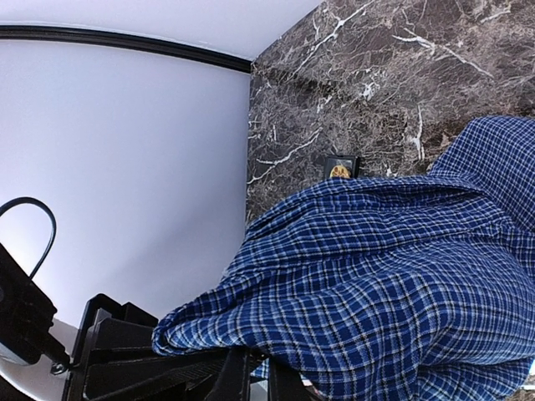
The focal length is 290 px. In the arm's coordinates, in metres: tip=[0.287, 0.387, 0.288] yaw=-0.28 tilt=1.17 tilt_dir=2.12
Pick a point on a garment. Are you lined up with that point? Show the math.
Garment: pixel (385, 287)
Where the gripper would land, going straight down: (260, 346)
Error right in the image ≈ 0.022 m
Error up in the image ≈ 0.019 m
Image right, in the arm's axes = (cos(yaw), sin(yaw)) = (cos(-0.28), sin(-0.28)) = (0.961, -0.276)
Image up, in the arm's axes = (-sin(yaw), cos(yaw)) = (0.276, 0.961)
Move = error right × image right + error up × image up = 0.022 × (0.961, -0.276) + 0.019 × (0.276, 0.961) = (0.026, 0.012) m
Target = tip + move = (0.287, 0.387) + (0.026, 0.012) = (0.313, 0.399) m
Length of the move = √(0.026² + 0.012²) = 0.029 m
Lined up (within 0.02 m)? 0.029 ≥ 0.02, so no
